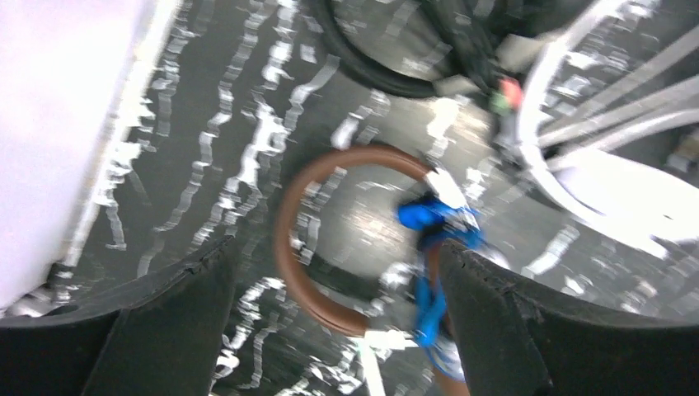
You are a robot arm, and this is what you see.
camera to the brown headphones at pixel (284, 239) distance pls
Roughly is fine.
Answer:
26 centimetres.
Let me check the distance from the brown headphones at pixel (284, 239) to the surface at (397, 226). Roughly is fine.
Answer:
9 centimetres.
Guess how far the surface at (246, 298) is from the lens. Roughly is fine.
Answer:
32 centimetres.
